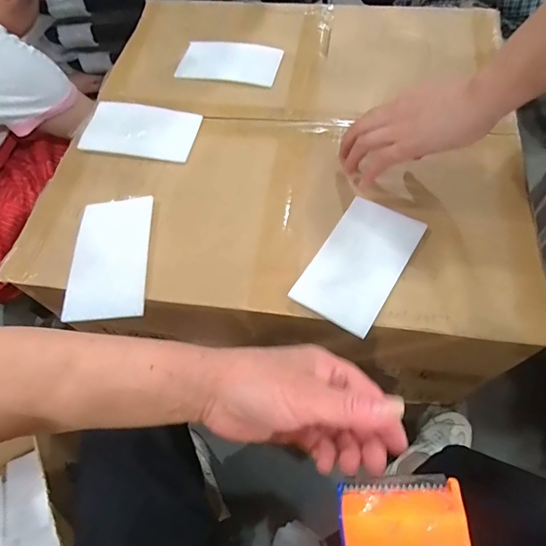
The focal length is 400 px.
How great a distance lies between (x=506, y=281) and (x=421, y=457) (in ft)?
1.577

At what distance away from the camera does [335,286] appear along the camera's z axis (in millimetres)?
379

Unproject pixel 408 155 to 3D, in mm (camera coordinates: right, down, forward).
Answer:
(127, -110, 374)

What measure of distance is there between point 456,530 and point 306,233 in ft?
0.968

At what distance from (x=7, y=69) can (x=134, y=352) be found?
1.963 feet

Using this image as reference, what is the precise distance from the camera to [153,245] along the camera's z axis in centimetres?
42.3

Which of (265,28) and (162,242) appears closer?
(162,242)

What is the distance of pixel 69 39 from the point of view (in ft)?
3.296

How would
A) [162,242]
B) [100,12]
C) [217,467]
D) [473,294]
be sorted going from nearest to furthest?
[473,294] → [162,242] → [217,467] → [100,12]

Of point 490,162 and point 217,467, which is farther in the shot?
point 217,467

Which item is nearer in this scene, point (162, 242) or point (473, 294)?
point (473, 294)

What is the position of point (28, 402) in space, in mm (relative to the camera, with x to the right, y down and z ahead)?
(-136, 72, 223)

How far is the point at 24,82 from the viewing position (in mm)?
621

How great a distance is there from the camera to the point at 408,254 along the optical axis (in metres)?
0.394

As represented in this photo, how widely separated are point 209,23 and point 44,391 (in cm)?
61.3

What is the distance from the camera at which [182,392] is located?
0.232 m

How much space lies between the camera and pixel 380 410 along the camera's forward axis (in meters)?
0.212

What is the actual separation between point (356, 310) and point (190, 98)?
0.381 m

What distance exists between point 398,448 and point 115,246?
1.159 ft

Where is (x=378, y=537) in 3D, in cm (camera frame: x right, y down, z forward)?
(5.0, 12.4, 18.8)

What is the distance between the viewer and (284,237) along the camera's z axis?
424 mm

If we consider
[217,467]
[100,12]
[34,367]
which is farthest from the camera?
[100,12]

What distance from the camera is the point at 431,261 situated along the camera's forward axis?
390mm
